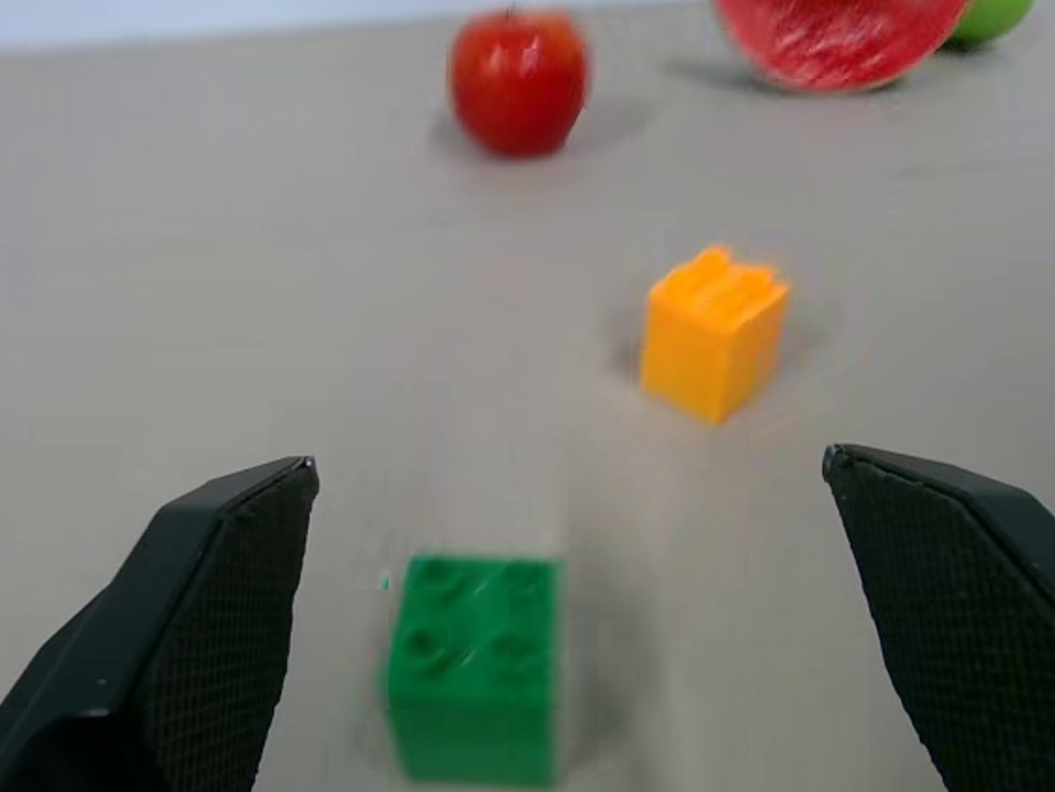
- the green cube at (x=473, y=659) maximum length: 48 mm.
